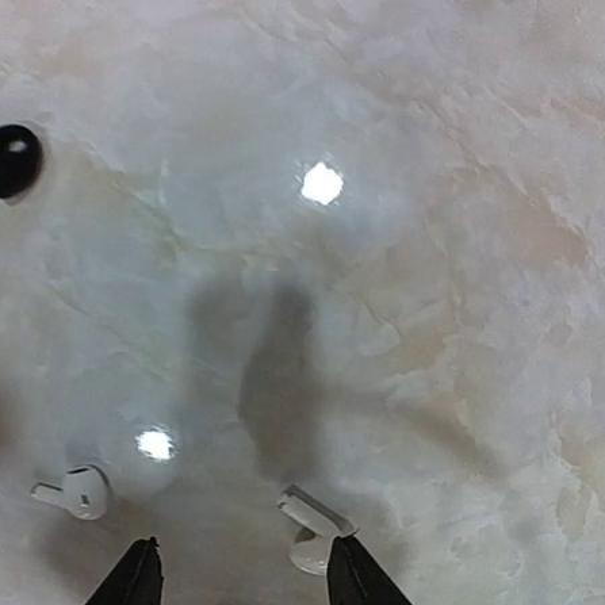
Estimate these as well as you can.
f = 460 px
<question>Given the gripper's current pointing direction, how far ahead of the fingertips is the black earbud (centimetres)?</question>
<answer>Around 8 centimeters.</answer>
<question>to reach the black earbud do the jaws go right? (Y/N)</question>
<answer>N.</answer>
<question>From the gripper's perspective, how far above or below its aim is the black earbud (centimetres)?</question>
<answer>Up by 8 centimeters.</answer>
